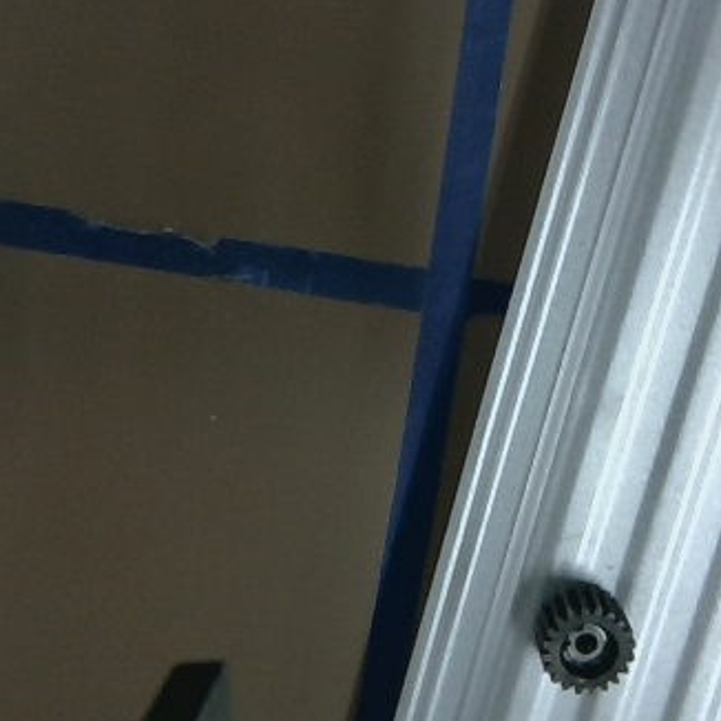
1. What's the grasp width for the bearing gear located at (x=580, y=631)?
approx. 2.0 centimetres
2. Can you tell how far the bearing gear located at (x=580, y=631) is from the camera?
approx. 23.0 centimetres
